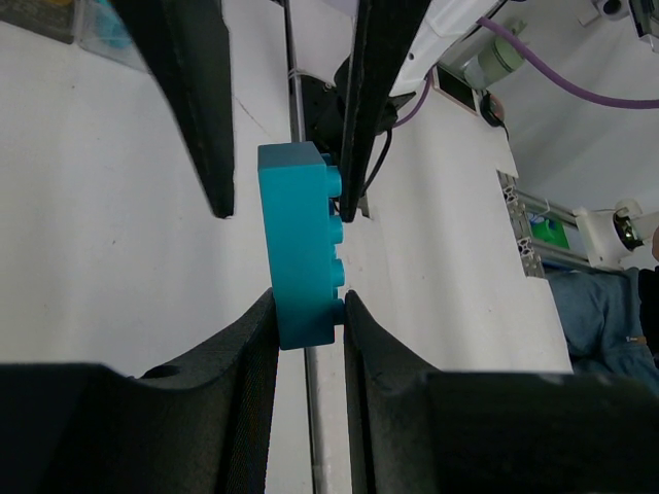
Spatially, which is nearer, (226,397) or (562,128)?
(226,397)

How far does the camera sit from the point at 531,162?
1409 mm

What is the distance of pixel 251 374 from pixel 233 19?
0.59m

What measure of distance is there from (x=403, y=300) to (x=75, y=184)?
415 mm

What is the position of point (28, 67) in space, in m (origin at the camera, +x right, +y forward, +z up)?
(-0.279, 0.371, 0.169)

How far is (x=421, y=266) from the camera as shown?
620 millimetres

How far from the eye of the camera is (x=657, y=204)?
4.572 feet

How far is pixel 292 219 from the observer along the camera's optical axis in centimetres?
11.7

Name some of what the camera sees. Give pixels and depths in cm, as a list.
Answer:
- teal brick (297, 232): 11.9 cm

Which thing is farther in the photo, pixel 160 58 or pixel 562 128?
pixel 562 128

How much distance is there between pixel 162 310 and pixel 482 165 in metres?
0.71

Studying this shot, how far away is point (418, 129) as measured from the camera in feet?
2.43

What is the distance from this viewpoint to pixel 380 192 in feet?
2.03

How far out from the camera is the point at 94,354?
32.3cm

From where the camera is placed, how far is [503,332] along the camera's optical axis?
67.8 cm

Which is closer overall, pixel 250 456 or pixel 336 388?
pixel 250 456

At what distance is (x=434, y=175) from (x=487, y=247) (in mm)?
167

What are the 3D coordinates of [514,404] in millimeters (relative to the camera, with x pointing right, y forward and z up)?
(15, 32, -13)
